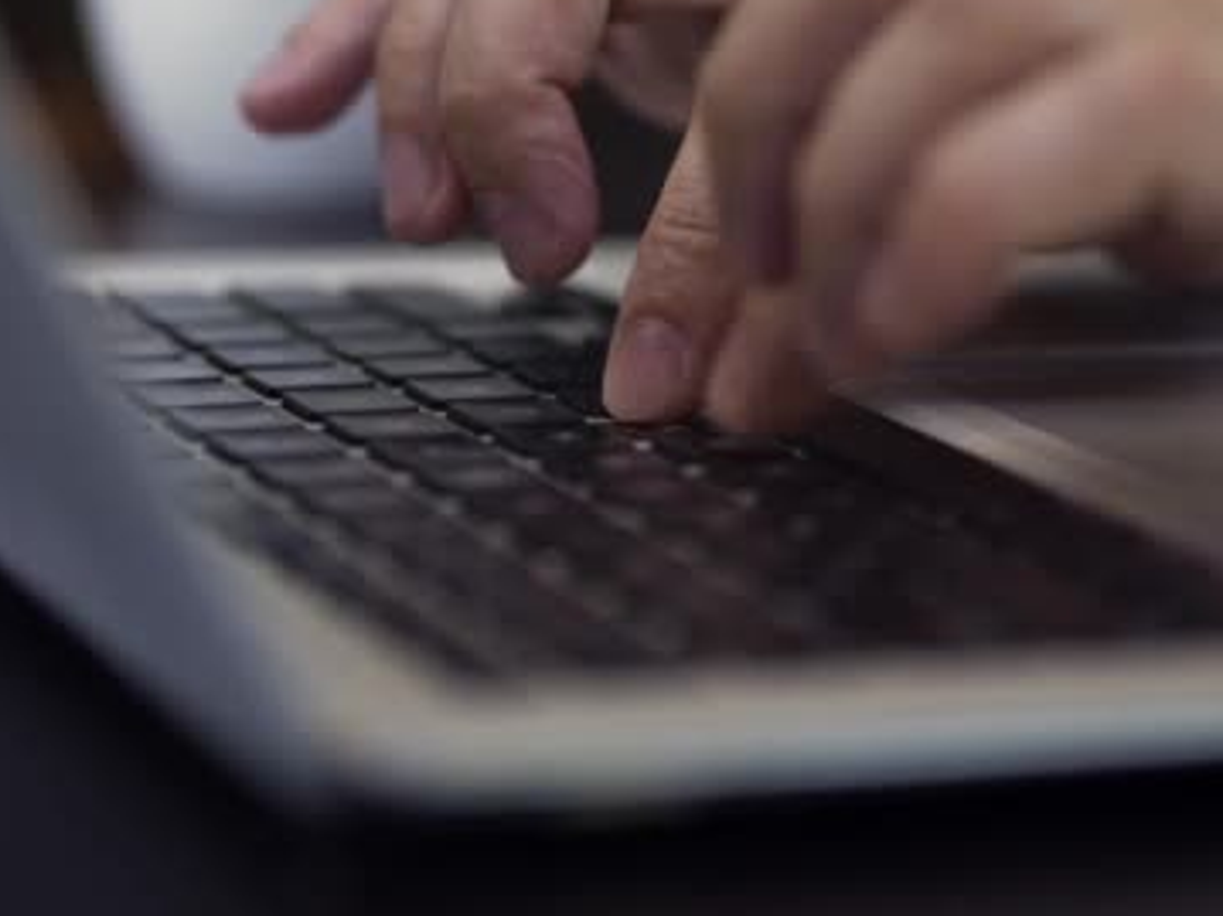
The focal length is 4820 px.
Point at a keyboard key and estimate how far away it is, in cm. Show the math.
Position in the image: (321, 475)
Edge pixels: (253, 471), (390, 478)
Size in the image = sqrt((390 - 253)^2 + (478 - 471)^2) = 137 px
Physical size ≈ 1.8 cm
Distance = focal length * physical size / size in the image = 4820 * 1.8 / 137 = 63.3 cm
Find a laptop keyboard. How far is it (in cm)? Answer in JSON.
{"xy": [597, 505], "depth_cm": 60.3}
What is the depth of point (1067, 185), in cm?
56.9
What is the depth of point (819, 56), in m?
0.60
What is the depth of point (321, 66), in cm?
85.9
